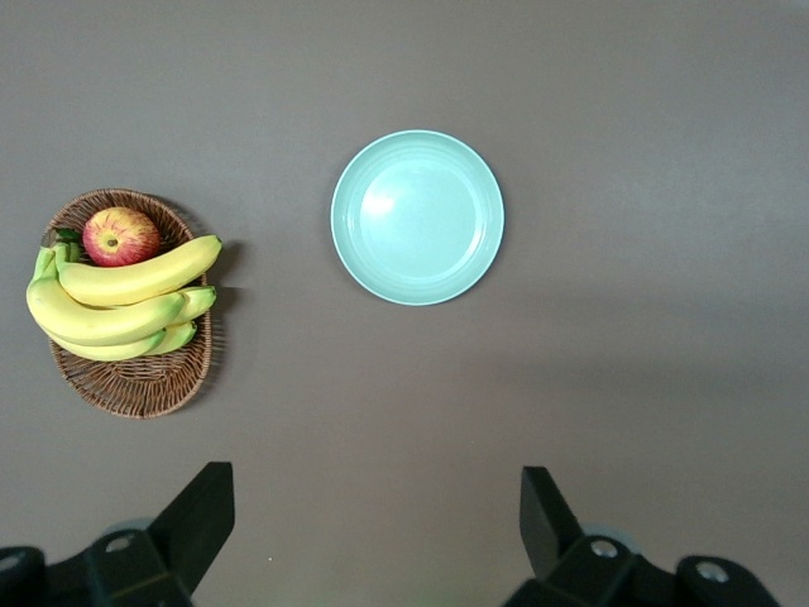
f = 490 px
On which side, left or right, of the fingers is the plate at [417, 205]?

Right.

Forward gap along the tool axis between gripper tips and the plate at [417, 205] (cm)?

Approximately 42.5 cm.

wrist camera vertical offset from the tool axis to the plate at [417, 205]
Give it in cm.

14.7 cm up.

